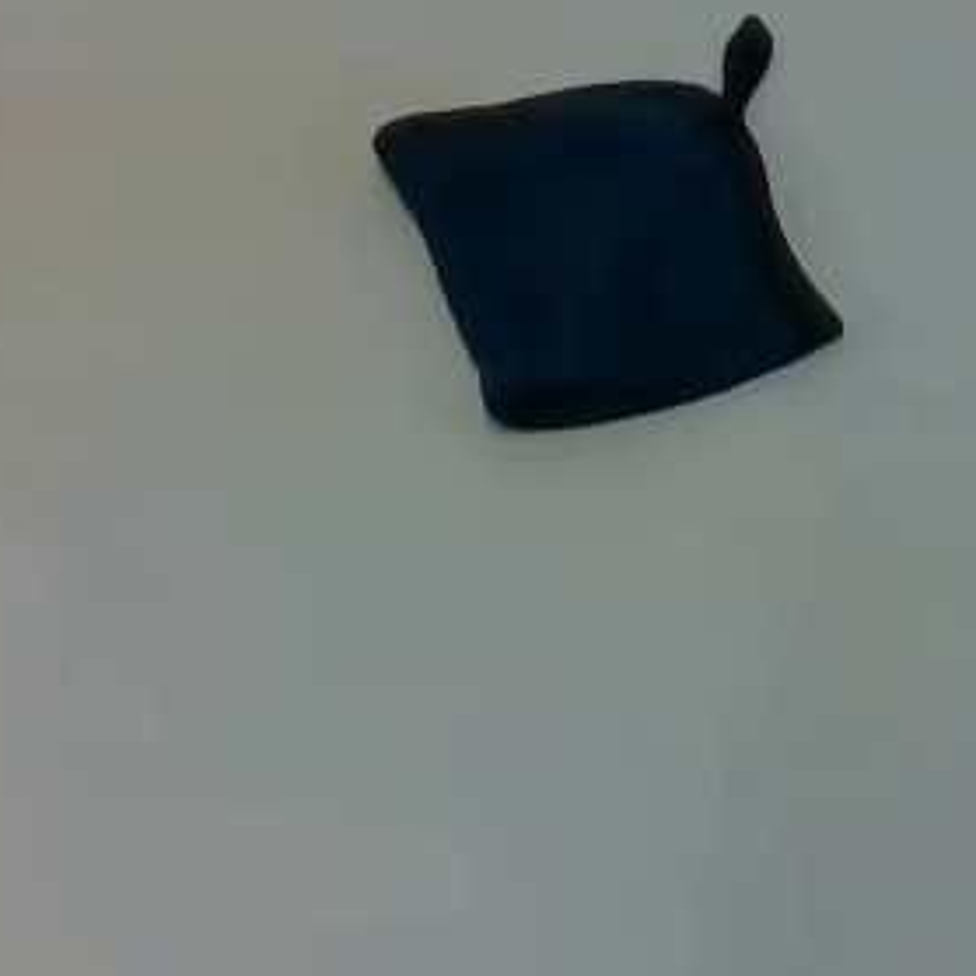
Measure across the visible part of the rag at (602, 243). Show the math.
Actual span ≈ 10.1 cm
Edges: (442, 291), (771, 194)
Apparent span = √((771 - 442)² + (291 - 194)²) = 343 px
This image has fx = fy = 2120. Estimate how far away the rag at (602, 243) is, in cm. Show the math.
Depth = focal length × actual span / apparent span = 2120 × 10.1 / 343 = 62.4 cm
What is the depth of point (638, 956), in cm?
50.4
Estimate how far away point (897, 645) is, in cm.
55.0
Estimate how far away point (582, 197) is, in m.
0.625
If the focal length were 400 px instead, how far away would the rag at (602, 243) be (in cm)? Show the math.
Depth = focal length × actual span / apparent span = 400 × 10.1 / 343 = 11.8 cm
